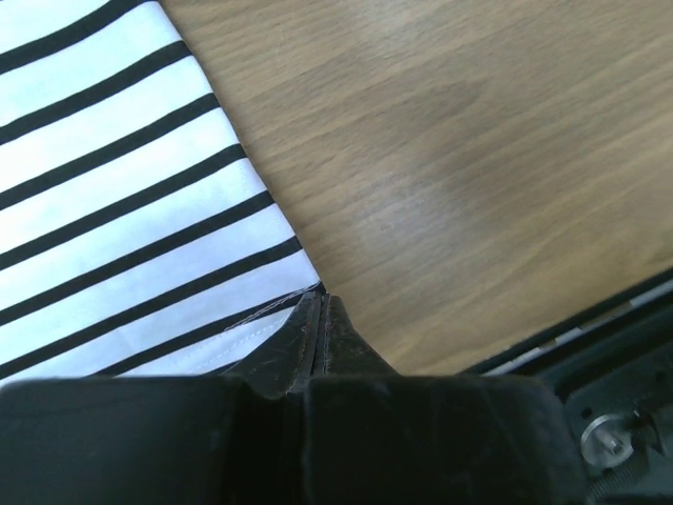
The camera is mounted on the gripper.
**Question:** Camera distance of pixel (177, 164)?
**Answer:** Approx. 5.9 in.

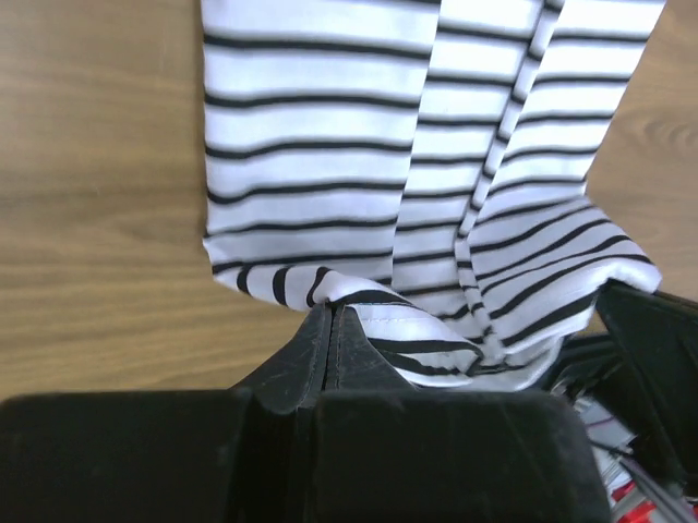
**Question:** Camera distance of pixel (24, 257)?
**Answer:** Approx. 6.1 in.

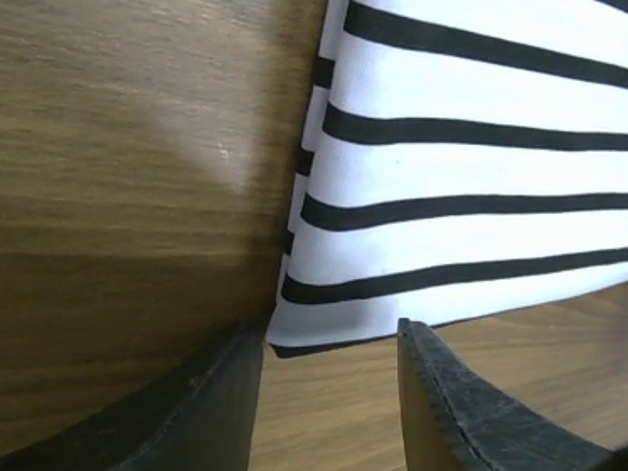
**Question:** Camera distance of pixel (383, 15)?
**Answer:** Approx. 4.9 in.

